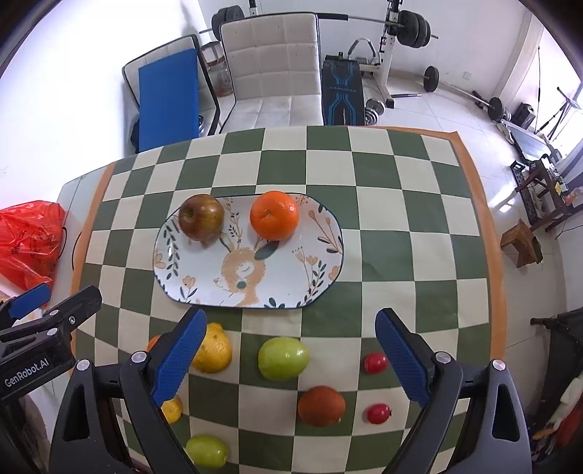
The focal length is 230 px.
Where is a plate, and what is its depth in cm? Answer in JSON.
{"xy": [243, 270], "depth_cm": 29.4}
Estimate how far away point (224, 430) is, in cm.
22.9
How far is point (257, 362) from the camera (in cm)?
26.1
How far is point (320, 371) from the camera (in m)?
0.251
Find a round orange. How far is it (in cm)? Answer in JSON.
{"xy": [274, 216], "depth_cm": 26.2}
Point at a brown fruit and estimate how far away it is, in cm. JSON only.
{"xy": [201, 214], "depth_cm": 26.3}
